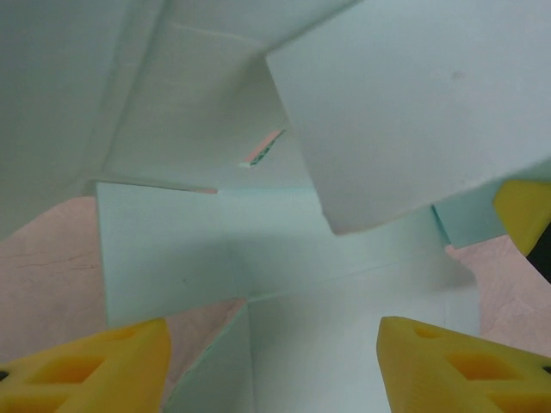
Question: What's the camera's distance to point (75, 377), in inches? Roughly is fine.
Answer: 3 inches

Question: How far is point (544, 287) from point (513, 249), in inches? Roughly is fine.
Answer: 2 inches

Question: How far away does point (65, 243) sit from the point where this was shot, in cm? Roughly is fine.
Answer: 15 centimetres

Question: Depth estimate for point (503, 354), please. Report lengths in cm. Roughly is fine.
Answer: 7 centimetres

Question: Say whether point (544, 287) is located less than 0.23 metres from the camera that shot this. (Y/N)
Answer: N

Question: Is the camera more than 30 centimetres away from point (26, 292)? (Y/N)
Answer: N

